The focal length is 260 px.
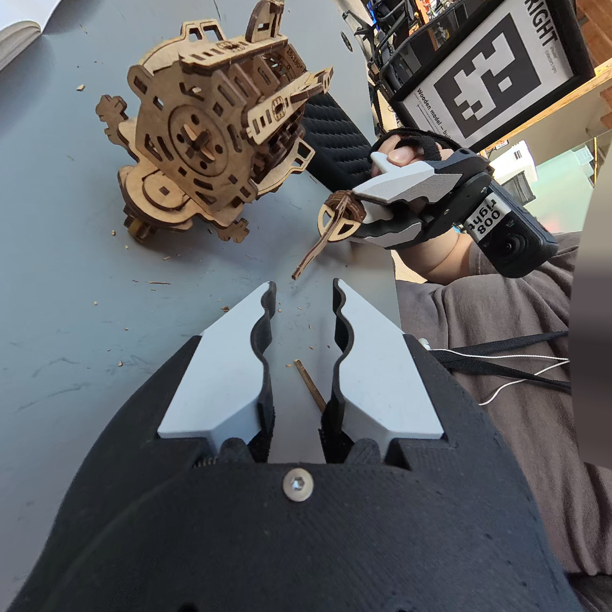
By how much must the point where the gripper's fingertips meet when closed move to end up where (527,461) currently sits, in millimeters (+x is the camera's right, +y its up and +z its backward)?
(200, -153, -78)

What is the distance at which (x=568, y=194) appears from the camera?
361.8 cm

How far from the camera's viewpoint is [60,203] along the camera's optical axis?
0.355ft

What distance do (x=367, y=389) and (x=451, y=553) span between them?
3.6 cm

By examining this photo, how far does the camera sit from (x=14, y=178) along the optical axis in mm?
100

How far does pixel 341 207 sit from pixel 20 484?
0.195 metres

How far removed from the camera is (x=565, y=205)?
11.627 feet

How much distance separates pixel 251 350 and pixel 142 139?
96 mm

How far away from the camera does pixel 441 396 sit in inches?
2.81

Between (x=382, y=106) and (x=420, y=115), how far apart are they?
270.6 cm

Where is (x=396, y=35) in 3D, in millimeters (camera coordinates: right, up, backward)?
(930, 2798, -2653)

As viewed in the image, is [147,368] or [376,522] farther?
[147,368]

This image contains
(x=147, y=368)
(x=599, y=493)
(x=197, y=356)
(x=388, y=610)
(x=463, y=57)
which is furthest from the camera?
(x=463, y=57)

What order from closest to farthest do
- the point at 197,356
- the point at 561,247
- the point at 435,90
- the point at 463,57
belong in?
1. the point at 197,356
2. the point at 561,247
3. the point at 463,57
4. the point at 435,90

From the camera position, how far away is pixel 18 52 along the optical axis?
0.366 ft

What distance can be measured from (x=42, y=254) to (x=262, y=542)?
4.96 inches

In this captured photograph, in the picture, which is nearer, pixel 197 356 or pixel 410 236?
pixel 197 356

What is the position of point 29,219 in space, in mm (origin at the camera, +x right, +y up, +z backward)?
(-108, 34, -100)

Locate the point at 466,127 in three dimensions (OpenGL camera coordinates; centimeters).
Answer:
(39.9, 44.3, -63.9)

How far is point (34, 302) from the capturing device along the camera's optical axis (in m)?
0.094

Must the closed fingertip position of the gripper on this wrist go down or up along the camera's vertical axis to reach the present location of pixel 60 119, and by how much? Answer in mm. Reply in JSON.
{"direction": "up", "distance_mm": 70}

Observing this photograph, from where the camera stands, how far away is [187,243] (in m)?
0.144

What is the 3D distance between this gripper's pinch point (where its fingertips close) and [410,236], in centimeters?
15.3

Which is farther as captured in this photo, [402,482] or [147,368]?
[147,368]

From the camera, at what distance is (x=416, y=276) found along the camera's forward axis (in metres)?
0.519

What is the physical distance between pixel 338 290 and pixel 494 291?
0.966 feet

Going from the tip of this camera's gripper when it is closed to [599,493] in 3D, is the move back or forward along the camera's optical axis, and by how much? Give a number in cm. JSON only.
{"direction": "forward", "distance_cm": 5.5}
